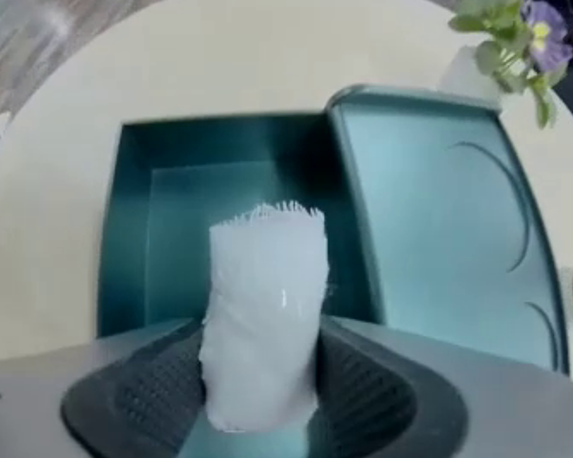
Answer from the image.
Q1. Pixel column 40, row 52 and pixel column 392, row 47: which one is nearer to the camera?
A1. Pixel column 392, row 47.

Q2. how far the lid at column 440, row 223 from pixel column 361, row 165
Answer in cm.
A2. 5.3 cm.

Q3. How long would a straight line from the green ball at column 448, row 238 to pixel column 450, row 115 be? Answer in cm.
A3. Not visible.

